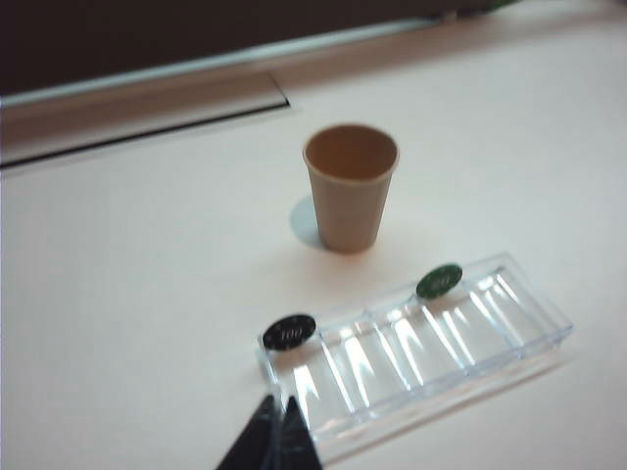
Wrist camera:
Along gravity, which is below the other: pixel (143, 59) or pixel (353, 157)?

Pixel (143, 59).

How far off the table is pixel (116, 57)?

3.9 centimetres.

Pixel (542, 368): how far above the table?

0.0 centimetres.

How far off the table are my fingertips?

19.7 centimetres.

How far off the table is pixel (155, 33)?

6.1 centimetres.

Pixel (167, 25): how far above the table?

6.8 centimetres.

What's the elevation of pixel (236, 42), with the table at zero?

3.1 centimetres.

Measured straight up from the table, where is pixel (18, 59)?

5.9 centimetres.

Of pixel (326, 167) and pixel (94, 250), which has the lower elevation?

Pixel (94, 250).

